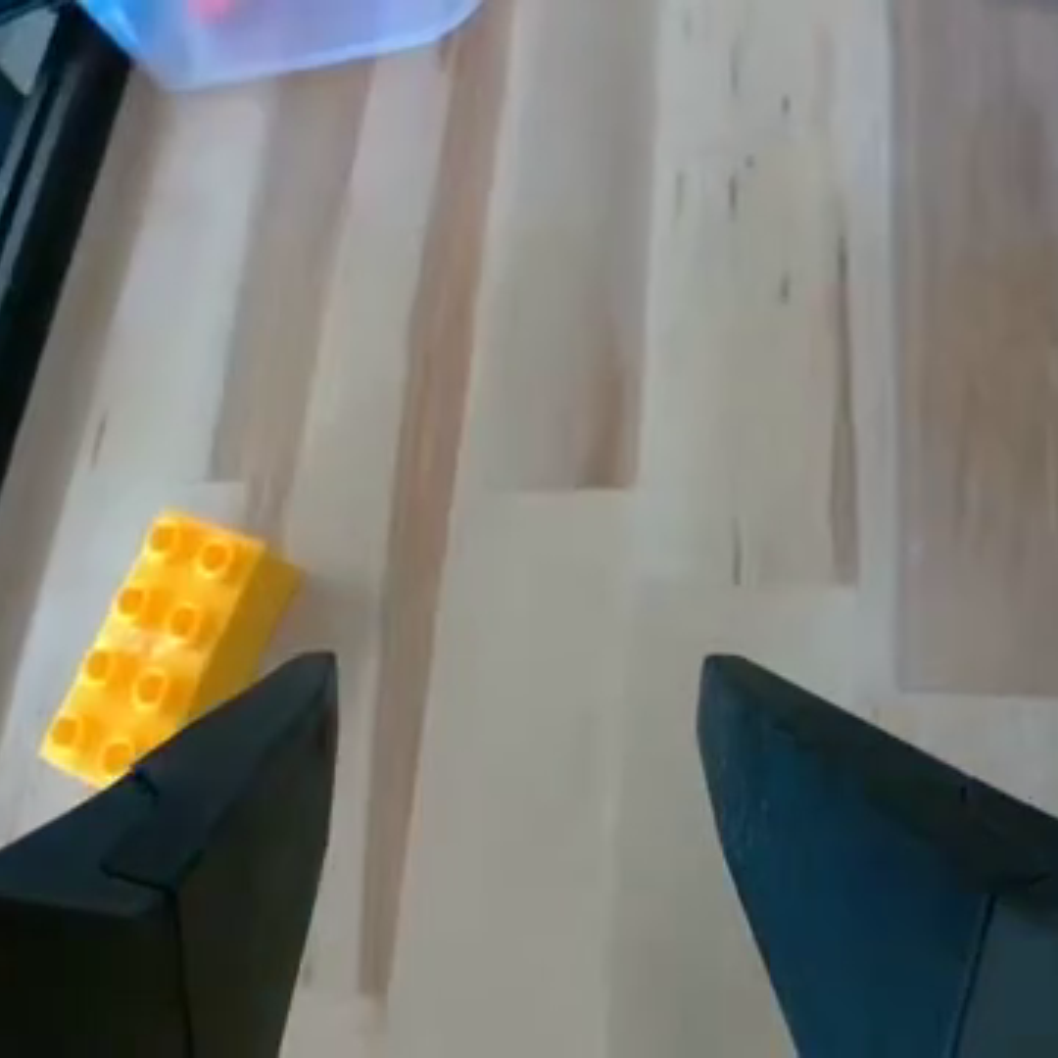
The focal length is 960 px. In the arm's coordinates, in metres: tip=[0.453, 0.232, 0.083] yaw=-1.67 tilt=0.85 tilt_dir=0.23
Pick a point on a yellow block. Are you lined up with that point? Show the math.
Yellow block: at (201, 598)
Going straight down, the gripper lands at: (661, 819)
Error right in the image ≈ -0.094 m
Error up in the image ≈ 0.050 m
Image right, in the arm's axes = (cos(yaw), sin(yaw)) = (cos(-1.67), sin(-1.67)) = (-0.099, -0.995)
Image up, in the arm's axes = (-sin(yaw), cos(yaw)) = (0.995, -0.099)
Move = error right × image right + error up × image up = -0.094 × (-0.099, -0.995) + 0.050 × (0.995, -0.099) = (0.059, 0.089) m
Target = tip + move = (0.453, 0.232) + (0.059, 0.089) = (0.512, 0.321) m
Distance to move = √(0.059² + 0.089²) = 0.107 m
Lined up (within 0.02 m)? 0.107 ≥ 0.02, so no
